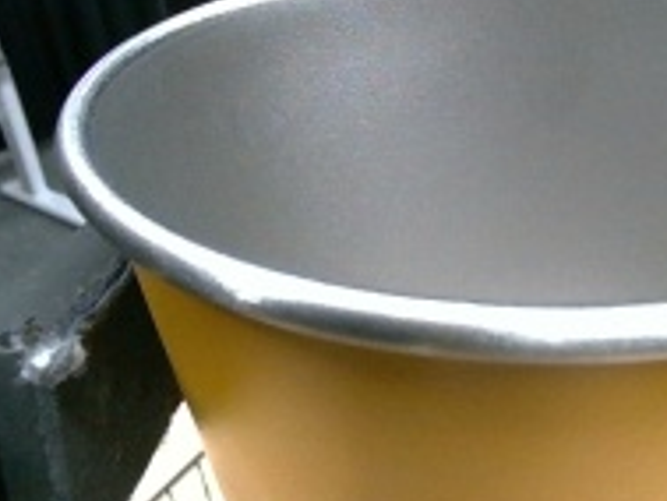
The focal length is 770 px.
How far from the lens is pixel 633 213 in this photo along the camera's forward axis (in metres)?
0.098

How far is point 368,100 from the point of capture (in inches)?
3.78

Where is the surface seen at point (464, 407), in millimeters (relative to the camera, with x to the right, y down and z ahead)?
(8, 9, 46)

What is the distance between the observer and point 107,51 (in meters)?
2.573

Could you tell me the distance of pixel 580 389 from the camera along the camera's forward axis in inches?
1.72

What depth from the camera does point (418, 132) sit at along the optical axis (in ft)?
0.333

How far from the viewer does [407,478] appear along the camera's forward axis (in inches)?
2.04

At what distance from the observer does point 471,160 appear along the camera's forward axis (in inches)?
4.20

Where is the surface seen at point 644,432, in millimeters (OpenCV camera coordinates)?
(19, 11, 46)

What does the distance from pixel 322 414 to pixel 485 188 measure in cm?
6.6

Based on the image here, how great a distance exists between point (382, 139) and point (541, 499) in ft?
0.192

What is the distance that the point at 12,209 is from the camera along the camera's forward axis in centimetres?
215.7

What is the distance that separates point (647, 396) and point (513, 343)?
10mm

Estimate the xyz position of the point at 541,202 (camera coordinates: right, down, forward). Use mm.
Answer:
(31, -7, 110)

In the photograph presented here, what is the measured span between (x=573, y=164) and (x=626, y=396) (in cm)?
6.3

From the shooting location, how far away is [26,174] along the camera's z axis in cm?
209.7
